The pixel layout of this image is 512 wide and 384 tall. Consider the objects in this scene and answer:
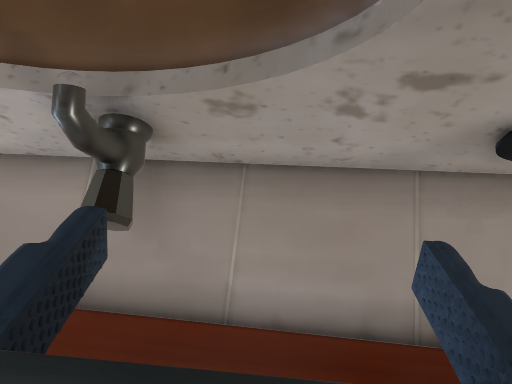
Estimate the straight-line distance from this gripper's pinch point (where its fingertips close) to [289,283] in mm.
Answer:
234

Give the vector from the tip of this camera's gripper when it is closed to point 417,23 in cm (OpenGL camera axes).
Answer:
(7.5, 10.1, -5.8)

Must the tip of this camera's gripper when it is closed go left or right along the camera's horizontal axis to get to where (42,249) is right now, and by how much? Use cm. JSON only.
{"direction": "left", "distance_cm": 6.1}

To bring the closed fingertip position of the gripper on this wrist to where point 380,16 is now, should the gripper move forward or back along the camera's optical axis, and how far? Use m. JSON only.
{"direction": "forward", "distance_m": 0.070}

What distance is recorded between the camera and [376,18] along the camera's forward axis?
9.25 inches

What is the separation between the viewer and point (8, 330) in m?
0.098

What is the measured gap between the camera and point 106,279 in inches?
16.37

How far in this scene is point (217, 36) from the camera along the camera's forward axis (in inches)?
12.34

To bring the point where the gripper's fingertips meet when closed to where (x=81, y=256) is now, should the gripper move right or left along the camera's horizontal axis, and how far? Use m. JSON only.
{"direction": "left", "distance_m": 0.054}

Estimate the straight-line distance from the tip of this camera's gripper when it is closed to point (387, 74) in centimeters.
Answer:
15.2

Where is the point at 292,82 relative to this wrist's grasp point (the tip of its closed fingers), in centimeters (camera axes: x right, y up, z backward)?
(2.0, 8.7, -12.0)

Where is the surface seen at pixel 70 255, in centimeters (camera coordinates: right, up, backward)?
(-5.2, -1.8, -12.9)

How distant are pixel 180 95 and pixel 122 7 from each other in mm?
87

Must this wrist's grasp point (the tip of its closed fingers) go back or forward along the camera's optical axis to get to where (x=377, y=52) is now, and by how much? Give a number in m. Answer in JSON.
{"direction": "forward", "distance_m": 0.083}

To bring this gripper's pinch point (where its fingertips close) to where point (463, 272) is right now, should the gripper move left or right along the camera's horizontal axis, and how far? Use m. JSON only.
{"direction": "right", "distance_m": 0.060}

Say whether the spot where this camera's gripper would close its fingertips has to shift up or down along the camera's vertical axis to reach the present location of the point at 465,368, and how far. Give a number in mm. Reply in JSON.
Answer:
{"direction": "down", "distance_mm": 26}

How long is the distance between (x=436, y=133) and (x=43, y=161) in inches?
14.64

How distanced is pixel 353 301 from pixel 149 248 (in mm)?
186

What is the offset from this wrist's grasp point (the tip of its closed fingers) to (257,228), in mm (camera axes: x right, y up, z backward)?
(-1, -12, -245)

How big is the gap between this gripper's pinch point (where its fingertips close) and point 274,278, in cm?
23.5
